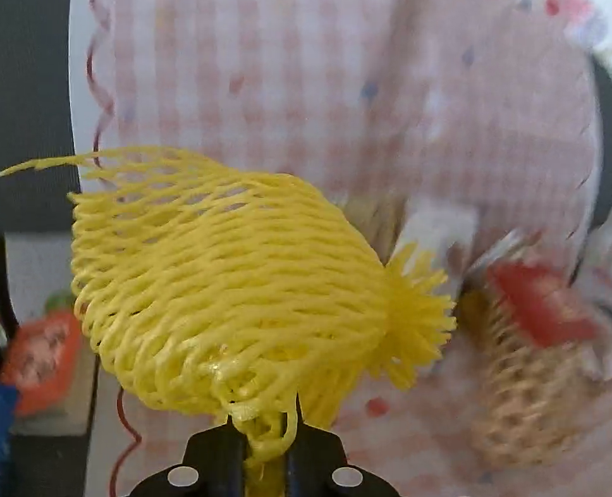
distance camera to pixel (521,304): 22.5 centimeters
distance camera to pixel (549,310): 22.5 centimeters
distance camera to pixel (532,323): 21.5 centimeters
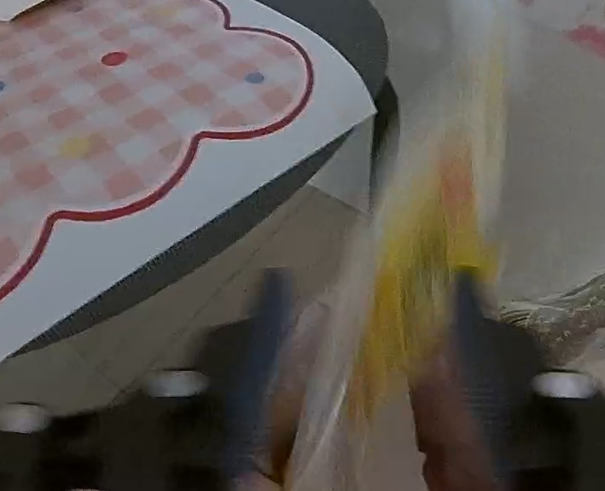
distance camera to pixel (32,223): 19.5 centimeters
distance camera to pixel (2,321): 17.8 centimeters
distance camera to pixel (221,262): 77.0 centimeters
